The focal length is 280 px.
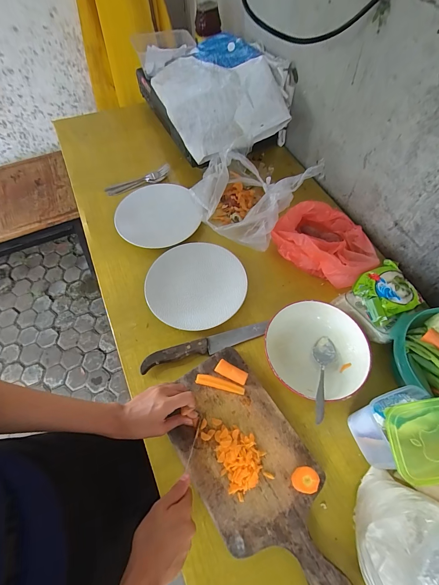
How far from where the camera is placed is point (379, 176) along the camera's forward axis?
58.4 cm

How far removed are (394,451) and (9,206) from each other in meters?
1.339

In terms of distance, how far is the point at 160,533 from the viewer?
330 millimetres

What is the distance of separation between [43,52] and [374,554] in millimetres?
1556

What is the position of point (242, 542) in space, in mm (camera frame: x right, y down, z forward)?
(32, 337, 383)

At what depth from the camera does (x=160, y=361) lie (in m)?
0.506

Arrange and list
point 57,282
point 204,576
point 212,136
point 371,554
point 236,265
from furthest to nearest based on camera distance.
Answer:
point 57,282, point 212,136, point 236,265, point 204,576, point 371,554

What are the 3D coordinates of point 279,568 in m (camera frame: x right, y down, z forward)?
(0.080, 0.369, 0.379)

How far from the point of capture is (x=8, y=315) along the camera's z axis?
142.1 centimetres

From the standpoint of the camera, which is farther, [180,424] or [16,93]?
[16,93]

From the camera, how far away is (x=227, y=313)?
534 mm

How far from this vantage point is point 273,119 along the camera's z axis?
0.674m

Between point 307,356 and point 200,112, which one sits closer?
point 307,356

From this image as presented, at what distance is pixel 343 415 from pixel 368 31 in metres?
0.662

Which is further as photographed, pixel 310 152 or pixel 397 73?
pixel 310 152

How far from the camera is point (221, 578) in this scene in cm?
38.1

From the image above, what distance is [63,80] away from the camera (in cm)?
107.9

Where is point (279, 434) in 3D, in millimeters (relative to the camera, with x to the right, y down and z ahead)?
(95, 222, 446)

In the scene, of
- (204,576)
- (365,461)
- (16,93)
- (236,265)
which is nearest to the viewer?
(204,576)

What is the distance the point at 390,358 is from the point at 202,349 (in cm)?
33.2

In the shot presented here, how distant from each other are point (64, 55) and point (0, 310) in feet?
3.820

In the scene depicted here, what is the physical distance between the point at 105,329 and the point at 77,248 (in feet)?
1.760

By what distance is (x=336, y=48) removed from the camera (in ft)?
1.819
